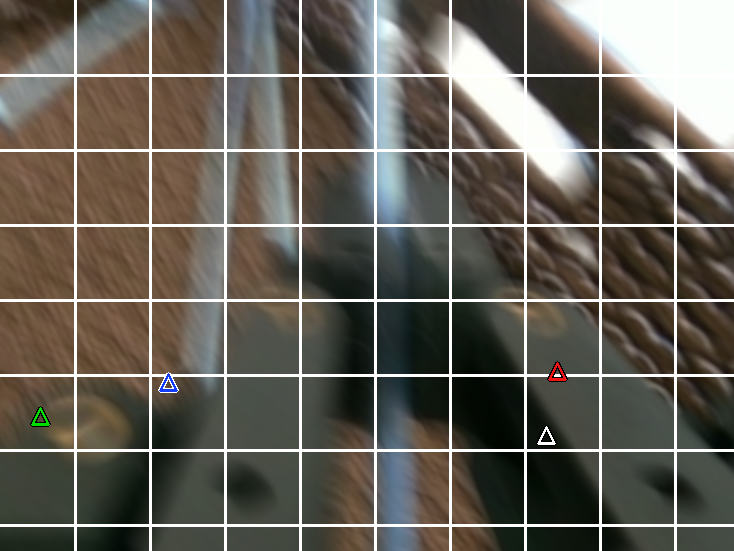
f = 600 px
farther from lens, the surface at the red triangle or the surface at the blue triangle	the surface at the blue triangle
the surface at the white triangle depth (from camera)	6.3 centimeters
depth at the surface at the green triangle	6.2 centimeters
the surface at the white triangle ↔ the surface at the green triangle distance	5.3 centimeters
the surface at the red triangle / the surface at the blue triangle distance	17.0 centimeters
